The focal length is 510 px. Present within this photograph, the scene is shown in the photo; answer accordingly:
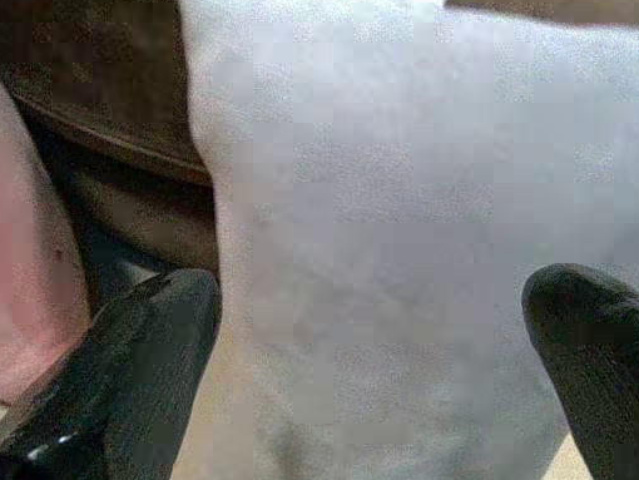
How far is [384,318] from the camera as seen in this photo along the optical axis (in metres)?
0.191

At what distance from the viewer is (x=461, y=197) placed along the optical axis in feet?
0.558

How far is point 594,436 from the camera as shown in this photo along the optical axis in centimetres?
8.0

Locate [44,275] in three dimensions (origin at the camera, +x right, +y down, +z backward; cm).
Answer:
(-19.4, 2.5, -36.6)

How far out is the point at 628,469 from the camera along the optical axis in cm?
7.1

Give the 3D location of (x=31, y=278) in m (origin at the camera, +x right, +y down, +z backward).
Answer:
(-0.196, 0.027, -0.354)

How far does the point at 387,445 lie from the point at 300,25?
18.3cm

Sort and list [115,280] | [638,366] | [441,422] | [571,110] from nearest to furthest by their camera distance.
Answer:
[638,366], [571,110], [441,422], [115,280]

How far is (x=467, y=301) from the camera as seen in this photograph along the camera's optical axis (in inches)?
7.27

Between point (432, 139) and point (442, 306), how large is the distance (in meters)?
0.061

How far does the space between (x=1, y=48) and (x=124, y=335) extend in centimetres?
34.4

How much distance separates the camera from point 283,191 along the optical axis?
0.182m

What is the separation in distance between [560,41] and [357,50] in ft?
0.238

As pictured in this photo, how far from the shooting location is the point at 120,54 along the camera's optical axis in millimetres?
291

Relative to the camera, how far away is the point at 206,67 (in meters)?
0.189

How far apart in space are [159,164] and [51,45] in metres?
0.097

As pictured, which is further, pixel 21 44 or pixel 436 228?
pixel 21 44

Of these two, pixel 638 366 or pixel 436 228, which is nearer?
pixel 638 366

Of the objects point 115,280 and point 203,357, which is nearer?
point 203,357

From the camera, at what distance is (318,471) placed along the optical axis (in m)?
0.253

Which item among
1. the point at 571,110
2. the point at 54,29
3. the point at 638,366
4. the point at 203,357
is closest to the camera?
the point at 638,366

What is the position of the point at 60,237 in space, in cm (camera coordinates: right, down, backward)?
(-19.3, -0.1, -38.7)

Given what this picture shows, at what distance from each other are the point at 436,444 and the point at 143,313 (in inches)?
7.77
